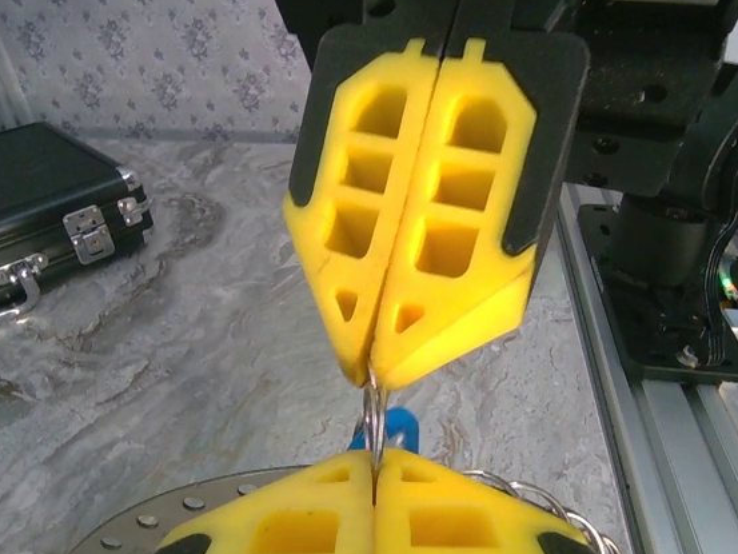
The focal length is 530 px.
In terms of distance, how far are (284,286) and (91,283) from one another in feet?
0.494

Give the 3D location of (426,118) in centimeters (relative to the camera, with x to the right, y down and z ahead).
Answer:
(1.1, -3.0, 9.8)

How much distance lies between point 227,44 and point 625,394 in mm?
588

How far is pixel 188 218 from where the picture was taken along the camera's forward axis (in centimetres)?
47.6

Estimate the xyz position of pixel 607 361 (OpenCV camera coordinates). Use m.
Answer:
(0.145, 0.051, 0.318)

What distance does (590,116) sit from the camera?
0.426ft

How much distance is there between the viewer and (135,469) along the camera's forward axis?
264 mm

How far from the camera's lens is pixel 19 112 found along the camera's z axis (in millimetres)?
733

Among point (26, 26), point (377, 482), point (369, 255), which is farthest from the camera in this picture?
point (26, 26)

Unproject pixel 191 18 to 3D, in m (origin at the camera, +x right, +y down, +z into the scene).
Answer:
(-0.215, -0.313, 0.630)

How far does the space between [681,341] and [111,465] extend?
33.3 cm

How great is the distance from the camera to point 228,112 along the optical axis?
2.281ft

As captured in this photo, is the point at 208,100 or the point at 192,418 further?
the point at 208,100

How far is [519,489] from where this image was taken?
24.9 cm

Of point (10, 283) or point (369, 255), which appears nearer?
point (369, 255)

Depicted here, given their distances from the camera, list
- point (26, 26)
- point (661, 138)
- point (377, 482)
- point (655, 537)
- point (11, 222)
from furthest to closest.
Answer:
point (26, 26) > point (11, 222) > point (655, 537) > point (661, 138) > point (377, 482)

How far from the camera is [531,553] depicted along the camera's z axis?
2.34 inches

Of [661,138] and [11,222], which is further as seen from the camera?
[11,222]

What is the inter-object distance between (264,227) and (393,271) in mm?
375

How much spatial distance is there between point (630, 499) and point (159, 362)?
0.899 ft

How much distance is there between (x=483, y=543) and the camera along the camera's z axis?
6.9cm

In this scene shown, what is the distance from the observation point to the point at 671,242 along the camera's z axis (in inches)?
12.77

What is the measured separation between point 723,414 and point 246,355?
277mm
